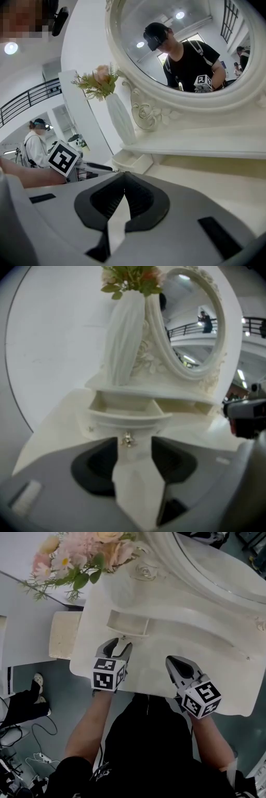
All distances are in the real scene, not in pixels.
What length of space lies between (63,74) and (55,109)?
2.252 metres

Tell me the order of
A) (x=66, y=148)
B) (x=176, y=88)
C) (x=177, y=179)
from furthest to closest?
(x=176, y=88)
(x=177, y=179)
(x=66, y=148)

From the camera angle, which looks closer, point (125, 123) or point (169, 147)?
point (169, 147)

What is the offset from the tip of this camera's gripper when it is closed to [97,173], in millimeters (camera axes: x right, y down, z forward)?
(-81, 62, 87)

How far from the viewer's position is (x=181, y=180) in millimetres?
181

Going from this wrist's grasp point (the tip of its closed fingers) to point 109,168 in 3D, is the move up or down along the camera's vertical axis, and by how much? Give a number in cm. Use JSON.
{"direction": "down", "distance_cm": 6.3}

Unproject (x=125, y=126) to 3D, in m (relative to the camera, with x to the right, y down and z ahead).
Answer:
(-0.030, -0.024, 0.289)

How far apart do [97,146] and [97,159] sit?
168 millimetres

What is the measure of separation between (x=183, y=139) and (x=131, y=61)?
1.107 ft

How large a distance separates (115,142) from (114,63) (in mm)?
686

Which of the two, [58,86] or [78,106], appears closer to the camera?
[78,106]

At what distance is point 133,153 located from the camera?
0.355m

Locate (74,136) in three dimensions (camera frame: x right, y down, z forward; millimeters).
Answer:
(-1567, 90, 1758)

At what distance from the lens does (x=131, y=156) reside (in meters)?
0.356

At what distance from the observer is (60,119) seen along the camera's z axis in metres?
2.327

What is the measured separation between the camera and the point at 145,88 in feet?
0.854

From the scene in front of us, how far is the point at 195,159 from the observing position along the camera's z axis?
0.704 feet

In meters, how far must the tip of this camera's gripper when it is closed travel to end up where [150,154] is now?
0.170

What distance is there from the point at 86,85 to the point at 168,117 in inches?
12.85

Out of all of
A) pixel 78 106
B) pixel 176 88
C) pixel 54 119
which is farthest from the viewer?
pixel 54 119

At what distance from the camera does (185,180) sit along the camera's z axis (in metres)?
0.176

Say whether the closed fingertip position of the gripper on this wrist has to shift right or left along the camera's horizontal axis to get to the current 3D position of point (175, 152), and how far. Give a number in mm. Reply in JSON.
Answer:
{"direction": "right", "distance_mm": 120}

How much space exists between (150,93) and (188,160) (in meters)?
0.259

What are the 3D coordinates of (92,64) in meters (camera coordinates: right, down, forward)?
(-0.280, -0.505, 0.416)

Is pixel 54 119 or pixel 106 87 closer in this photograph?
pixel 106 87

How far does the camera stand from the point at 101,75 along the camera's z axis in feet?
0.727

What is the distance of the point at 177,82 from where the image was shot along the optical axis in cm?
21.5
